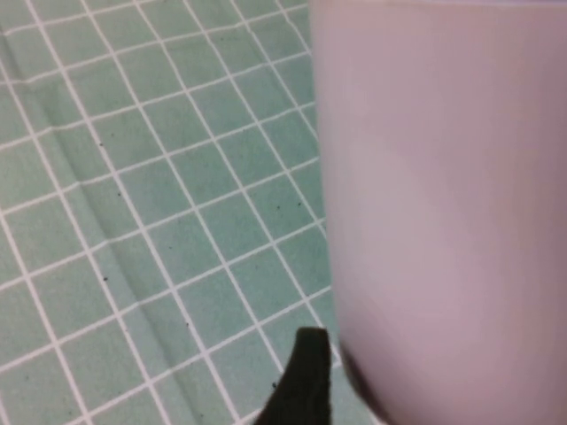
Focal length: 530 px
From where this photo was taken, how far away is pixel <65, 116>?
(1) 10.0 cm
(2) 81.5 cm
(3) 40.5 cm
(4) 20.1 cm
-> 3
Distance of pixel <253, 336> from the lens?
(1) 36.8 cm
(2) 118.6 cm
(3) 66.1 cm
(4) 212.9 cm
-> 1
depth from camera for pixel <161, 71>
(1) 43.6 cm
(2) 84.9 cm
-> 1
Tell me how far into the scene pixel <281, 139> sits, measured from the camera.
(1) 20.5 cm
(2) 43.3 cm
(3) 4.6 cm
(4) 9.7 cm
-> 2
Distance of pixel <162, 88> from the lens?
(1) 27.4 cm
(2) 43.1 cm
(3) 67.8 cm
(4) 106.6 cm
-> 2
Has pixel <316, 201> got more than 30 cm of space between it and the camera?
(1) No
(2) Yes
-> 2
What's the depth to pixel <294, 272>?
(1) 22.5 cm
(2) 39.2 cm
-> 2
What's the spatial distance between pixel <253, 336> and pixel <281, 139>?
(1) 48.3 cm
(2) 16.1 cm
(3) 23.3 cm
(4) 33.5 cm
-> 2
